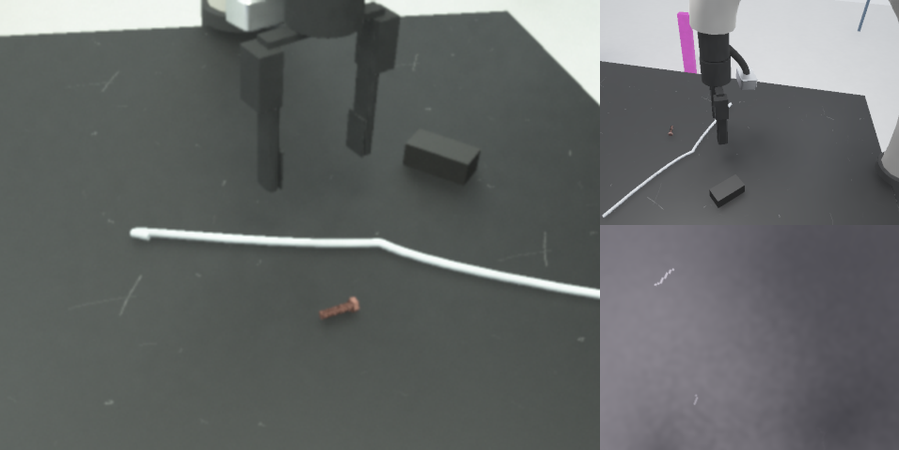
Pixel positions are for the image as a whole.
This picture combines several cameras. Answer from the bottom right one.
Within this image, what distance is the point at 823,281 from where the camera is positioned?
14.7cm

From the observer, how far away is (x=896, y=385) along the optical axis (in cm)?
14.7

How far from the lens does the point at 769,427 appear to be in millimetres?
147

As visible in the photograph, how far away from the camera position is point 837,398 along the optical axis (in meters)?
0.147

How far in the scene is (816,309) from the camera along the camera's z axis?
14.7 centimetres
